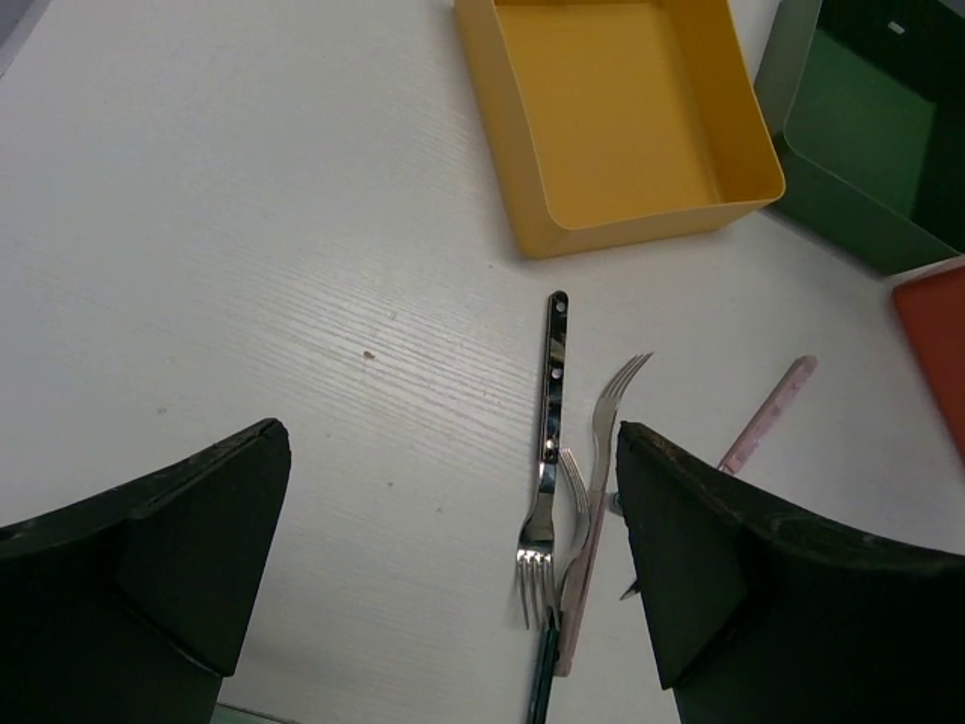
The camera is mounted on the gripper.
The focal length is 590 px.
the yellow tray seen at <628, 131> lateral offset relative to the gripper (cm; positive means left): -12.0
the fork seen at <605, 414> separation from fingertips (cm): 26.8
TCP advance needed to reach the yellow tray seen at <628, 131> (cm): 33.5
